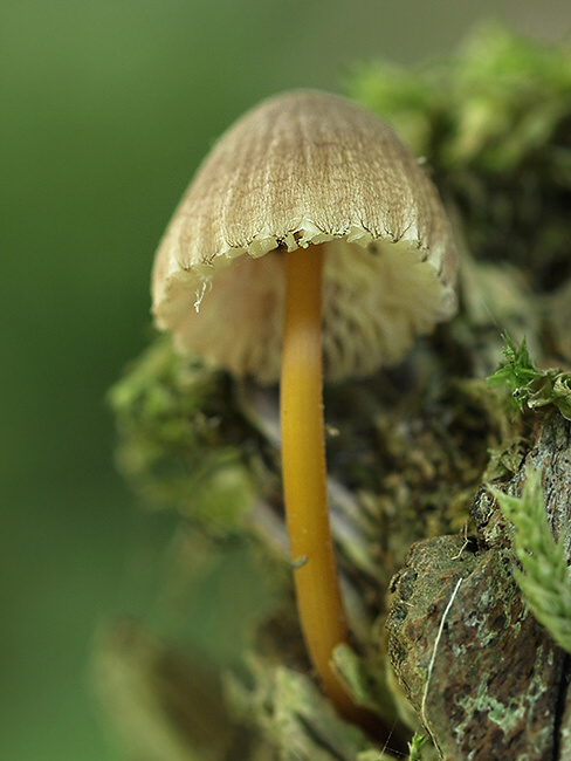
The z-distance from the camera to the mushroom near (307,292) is 49 mm.
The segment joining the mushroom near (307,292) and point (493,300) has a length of 14 mm.
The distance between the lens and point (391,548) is 49 mm.
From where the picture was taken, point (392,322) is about 55 mm away.
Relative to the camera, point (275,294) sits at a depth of 57 mm.
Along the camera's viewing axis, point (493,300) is 57 mm out.
